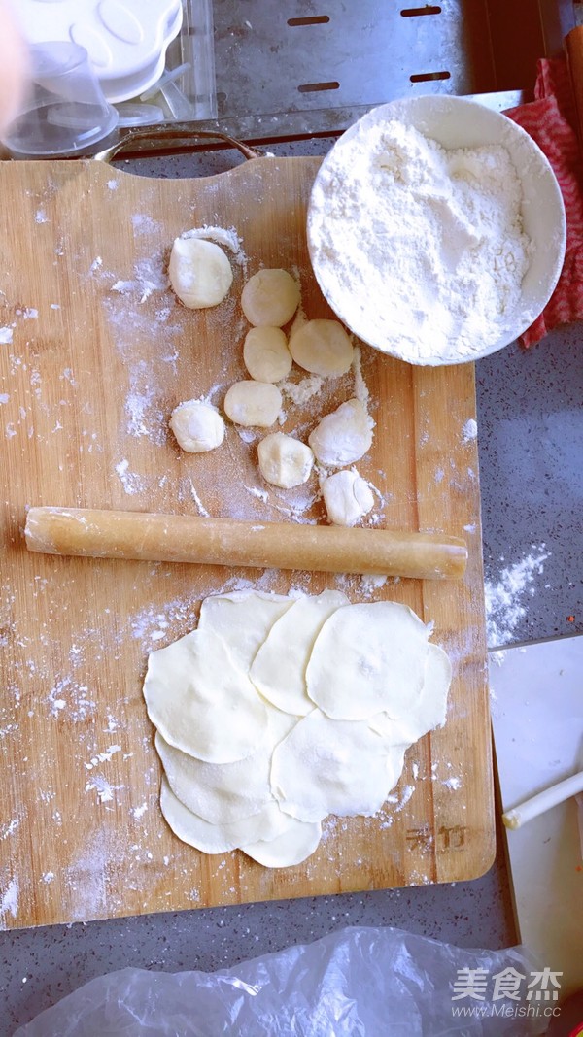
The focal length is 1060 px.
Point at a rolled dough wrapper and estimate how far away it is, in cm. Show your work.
Location: (203, 699)
Endpoints: (165, 649), (246, 755)
Apparent size = sqrt((246 - 165)^2 + (755 - 649)^2) = 133 px
Real size ≈ 8.6 cm
Depth = focal length * real size / apparent size = 1060 * 8.6 / 133 = 68.5 cm
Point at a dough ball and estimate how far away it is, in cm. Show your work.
Location: (199, 272)
Endpoints: (185, 238), (213, 305)
Apparent size = sqrt((213 - 185)^2 + (305 - 238)^2) = 73 px
Real size ≈ 4.5 cm
Depth = focal length * real size / apparent size = 1060 * 4.5 / 73 = 65.3 cm
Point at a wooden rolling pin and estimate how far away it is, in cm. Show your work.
Location: (243, 545)
Endpoints: (25, 529), (466, 557)
Apparent size = sqrt((466 - 25)^2 + (557 - 529)^2) = 442 px
Real size ≈ 27.5 cm
Depth = focal length * real size / apparent size = 1060 * 27.5 / 442 = 66.0 cm
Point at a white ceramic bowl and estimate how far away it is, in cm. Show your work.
Location: (533, 212)
Endpoints: (419, 363), (479, 104)
Apparent size = sqrt((479 - 419)^2 + (363 - 104)^2) = 266 px
Real size ≈ 15.8 cm
Depth = focal length * real size / apparent size = 1060 * 15.8 / 266 = 63.0 cm
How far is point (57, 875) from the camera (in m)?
0.682
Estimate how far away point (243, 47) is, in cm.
72.6
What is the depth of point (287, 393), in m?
0.681
